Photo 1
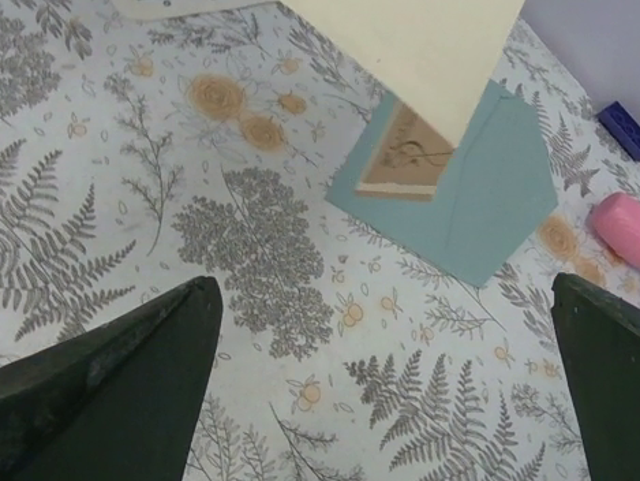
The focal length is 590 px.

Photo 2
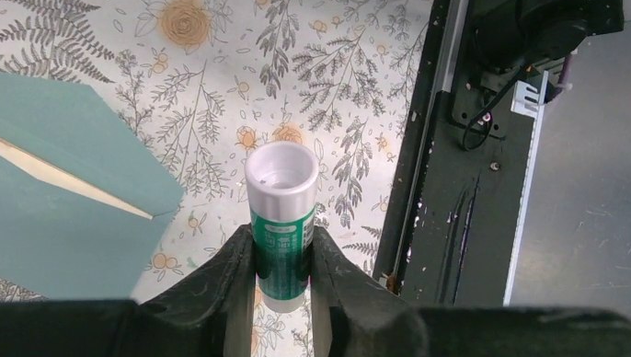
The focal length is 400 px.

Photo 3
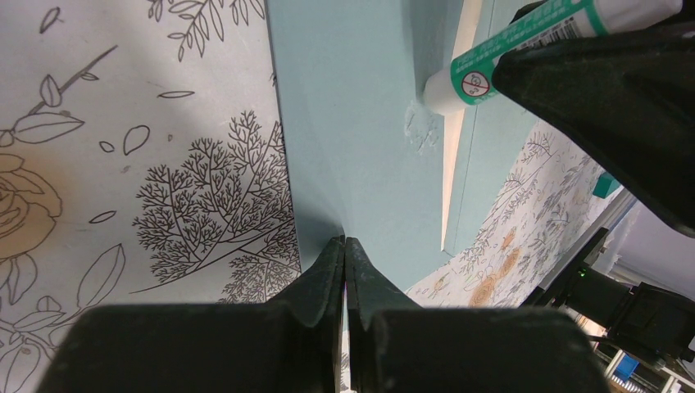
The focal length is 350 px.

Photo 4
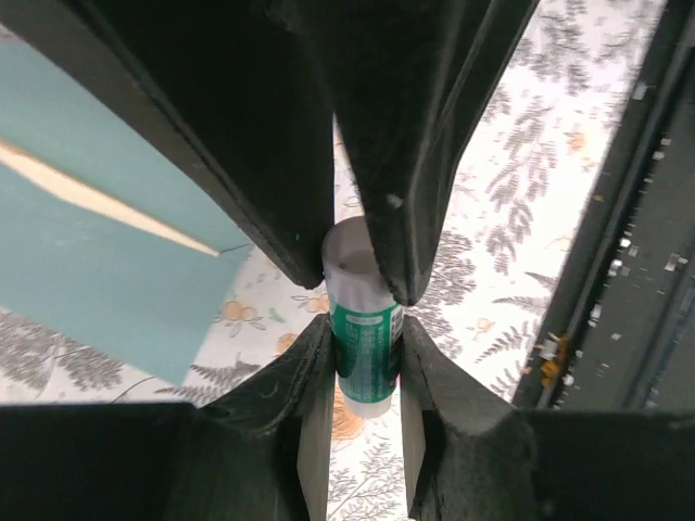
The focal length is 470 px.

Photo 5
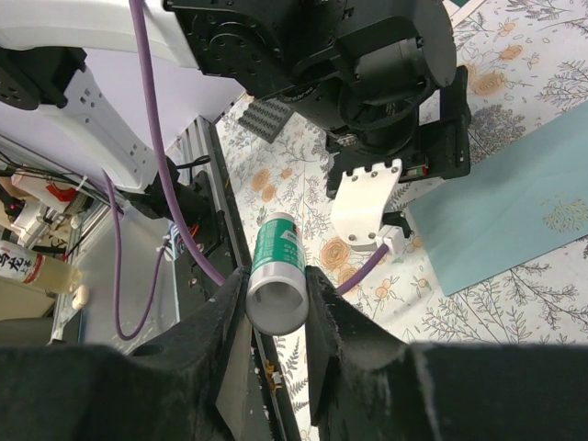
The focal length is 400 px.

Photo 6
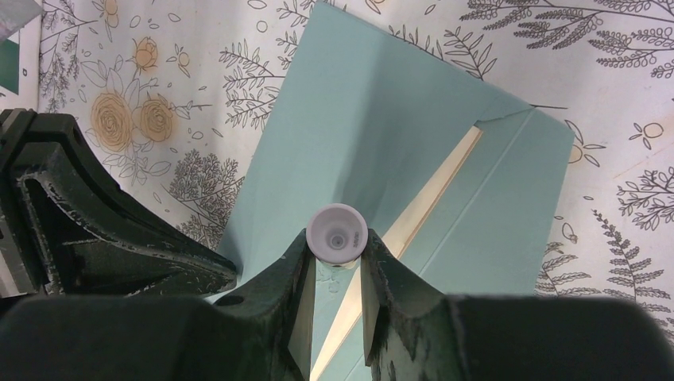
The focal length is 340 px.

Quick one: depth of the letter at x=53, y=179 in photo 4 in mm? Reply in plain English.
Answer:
Roughly 283 mm from the viewpoint.
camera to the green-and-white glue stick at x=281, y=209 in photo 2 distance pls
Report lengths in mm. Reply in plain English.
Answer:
I'd estimate 104 mm.
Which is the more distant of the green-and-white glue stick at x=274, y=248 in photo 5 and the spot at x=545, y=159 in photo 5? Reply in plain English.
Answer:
That's the spot at x=545, y=159 in photo 5.
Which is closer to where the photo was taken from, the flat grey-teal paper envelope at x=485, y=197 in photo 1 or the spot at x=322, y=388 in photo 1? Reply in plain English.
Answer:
The spot at x=322, y=388 in photo 1 is nearer.
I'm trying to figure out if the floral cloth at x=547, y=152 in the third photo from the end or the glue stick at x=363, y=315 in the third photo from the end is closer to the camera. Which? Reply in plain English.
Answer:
That's the glue stick.
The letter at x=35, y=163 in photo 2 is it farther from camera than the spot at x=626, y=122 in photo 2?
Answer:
No.
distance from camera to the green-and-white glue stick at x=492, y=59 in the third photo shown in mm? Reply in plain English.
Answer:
The camera is 113 mm from the green-and-white glue stick at x=492, y=59 in the third photo shown.
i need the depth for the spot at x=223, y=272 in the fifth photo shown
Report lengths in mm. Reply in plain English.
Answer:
It's about 567 mm away.
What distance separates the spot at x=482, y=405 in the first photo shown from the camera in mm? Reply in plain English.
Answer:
376 mm from the camera.
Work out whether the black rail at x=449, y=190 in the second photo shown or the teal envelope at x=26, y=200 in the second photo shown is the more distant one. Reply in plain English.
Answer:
The black rail is more distant.
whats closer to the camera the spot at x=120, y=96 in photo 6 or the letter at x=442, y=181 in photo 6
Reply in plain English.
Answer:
Looks like the letter at x=442, y=181 in photo 6.
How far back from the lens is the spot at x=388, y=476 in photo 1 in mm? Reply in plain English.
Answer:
The depth is 337 mm.
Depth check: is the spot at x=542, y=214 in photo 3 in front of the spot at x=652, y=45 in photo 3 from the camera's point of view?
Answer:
No.
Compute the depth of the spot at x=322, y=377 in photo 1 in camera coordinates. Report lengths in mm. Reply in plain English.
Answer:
The camera is 352 mm from the spot at x=322, y=377 in photo 1.
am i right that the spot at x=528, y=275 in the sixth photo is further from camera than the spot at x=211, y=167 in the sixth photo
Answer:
No.
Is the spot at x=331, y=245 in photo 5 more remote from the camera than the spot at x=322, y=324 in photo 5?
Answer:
Yes.
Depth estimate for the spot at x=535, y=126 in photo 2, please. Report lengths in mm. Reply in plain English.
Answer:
It's roughly 458 mm from the lens.
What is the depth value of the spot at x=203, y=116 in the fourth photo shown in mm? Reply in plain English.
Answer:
Approximately 67 mm.
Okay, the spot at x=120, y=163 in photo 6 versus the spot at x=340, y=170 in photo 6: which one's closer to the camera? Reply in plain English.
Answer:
The spot at x=340, y=170 in photo 6 is nearer the lens.
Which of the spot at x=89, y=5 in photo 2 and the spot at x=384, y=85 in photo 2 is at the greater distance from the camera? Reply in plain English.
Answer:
The spot at x=384, y=85 in photo 2 is deeper.
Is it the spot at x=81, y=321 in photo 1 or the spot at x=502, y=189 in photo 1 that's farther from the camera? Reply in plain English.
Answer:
It would be the spot at x=502, y=189 in photo 1.
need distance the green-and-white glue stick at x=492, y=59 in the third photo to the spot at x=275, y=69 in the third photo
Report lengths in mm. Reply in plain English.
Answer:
Around 69 mm.
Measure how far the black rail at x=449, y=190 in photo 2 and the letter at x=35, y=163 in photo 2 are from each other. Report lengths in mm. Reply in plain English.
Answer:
It comes to 386 mm.
